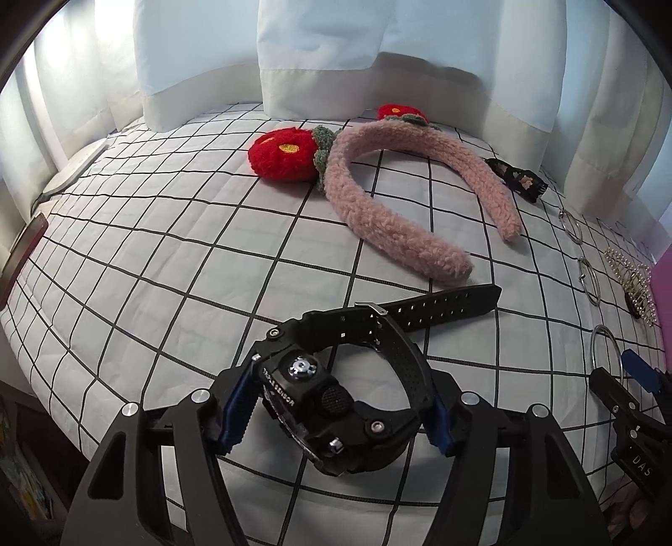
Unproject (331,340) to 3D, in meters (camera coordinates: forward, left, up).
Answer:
(0.117, 0.002, -0.028)

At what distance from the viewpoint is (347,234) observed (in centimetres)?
16.4

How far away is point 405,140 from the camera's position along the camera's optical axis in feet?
0.669

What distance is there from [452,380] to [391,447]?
35 mm

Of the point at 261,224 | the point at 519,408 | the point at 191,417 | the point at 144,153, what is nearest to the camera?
the point at 191,417

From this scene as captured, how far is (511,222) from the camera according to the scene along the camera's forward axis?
0.503ft

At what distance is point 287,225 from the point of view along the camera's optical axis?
0.167 m

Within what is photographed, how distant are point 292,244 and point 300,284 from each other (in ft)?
0.096

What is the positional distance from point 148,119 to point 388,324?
0.418 meters

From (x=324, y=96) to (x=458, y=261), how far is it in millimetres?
233

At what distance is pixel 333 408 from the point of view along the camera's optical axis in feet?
0.202

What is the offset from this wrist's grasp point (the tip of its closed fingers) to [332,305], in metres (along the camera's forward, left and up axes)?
(0.007, 0.001, 0.021)

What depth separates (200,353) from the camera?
118mm

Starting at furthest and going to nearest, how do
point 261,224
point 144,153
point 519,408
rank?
point 144,153 > point 261,224 > point 519,408

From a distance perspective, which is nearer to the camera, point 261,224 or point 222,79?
point 261,224

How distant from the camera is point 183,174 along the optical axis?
20.1 centimetres

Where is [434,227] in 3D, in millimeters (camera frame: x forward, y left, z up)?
(172, -70, 37)

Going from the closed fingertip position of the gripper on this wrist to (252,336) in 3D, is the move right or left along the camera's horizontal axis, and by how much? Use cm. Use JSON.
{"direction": "left", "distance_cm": 4.3}

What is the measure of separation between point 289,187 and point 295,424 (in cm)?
16.8

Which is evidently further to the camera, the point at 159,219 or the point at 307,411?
the point at 159,219

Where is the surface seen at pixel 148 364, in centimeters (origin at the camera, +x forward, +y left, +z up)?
(11.1, 10.5, -4.8)

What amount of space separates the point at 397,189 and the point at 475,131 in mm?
209

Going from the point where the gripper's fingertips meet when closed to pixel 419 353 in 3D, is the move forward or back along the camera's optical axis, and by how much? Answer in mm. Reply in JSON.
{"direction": "back", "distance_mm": 40}

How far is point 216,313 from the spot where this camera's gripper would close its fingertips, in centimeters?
6.8

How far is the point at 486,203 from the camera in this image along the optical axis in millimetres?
179

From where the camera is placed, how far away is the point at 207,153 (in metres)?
0.220

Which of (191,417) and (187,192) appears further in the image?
(187,192)
